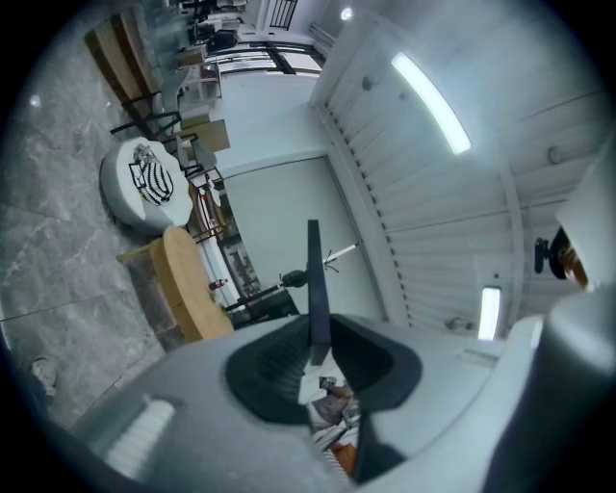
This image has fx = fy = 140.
The spot at pixel x=287, y=111 and the table @ x=183, y=284: which is further from the camera? Tell me briefly. -> My answer is the spot at pixel x=287, y=111.
What's the 3D distance the spot at pixel x=233, y=155 to the table @ x=183, y=284? Tell me briefly. -> Around 6.1 ft.
Can you tell how far the spot at pixel x=362, y=287 is from the camera? Tell me briefly. -> Roughly 8.0 ft from the viewpoint.
What distance is the spot at pixel x=270, y=233 from the camera at? Tell me briefly. -> 6.6 ft.
depth from camera for the spot at pixel x=274, y=117
Tell me briefly. -> About 6.3 ft from the camera.
Where along the depth axis is the spot at pixel x=191, y=160, counting from the camera? Tell me briefly. -> Estimated at 4.9 ft.
Depth to the spot at pixel x=329, y=172, please. Tell me briefly. -> The camera is 7.9 ft from the spot at pixel x=329, y=172.
How far is the spot at pixel x=233, y=155 from me, looking through this camera? Tell me briefly. -> Around 5.6 ft.
